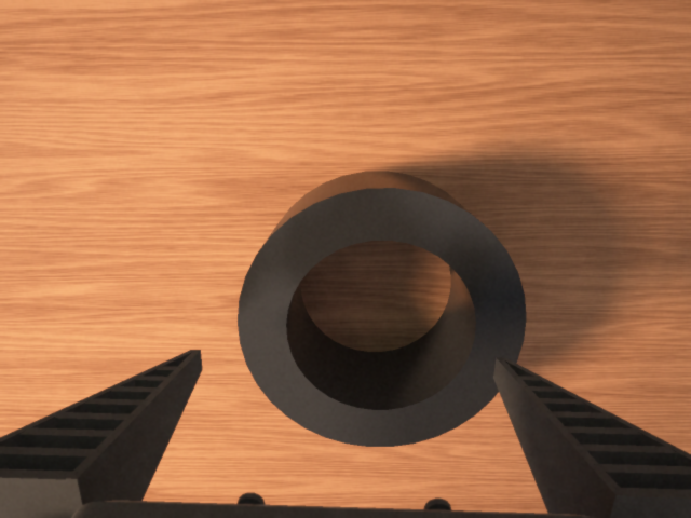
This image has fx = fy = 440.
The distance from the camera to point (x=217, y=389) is 243mm.
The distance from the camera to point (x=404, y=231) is 162mm.
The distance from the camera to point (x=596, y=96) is 190mm.
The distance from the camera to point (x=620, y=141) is 196mm.
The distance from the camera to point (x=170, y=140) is 200mm.
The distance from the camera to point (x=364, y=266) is 218mm.
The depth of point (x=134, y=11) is 184mm.
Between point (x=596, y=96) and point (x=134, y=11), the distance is 201mm.
